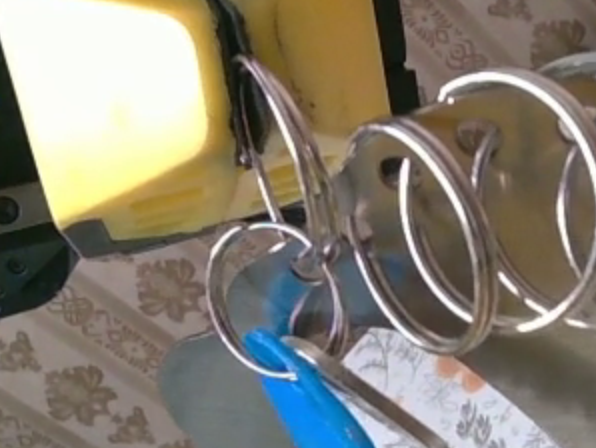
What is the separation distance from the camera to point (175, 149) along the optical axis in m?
0.091

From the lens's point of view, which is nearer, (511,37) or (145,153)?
(145,153)

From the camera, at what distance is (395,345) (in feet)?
2.216

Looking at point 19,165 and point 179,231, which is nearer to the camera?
point 179,231

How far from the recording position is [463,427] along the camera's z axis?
0.529m

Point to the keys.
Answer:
[325, 423]

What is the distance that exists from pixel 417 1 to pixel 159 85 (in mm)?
674

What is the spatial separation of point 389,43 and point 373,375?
54.0 centimetres

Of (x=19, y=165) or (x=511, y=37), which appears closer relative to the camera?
(x=19, y=165)

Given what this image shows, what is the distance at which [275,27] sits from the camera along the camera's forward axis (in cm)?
8.9

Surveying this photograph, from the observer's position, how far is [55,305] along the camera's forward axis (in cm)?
75.6

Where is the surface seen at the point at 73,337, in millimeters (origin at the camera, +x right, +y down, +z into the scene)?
(-214, 109, 767)

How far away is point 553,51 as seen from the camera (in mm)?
754

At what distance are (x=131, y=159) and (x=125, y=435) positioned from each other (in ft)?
2.485

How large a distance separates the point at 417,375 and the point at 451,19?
1.108 feet

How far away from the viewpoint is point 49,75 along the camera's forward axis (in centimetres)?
9.9

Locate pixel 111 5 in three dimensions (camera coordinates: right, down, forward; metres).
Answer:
(-0.021, -0.024, 0.090)

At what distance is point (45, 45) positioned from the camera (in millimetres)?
98
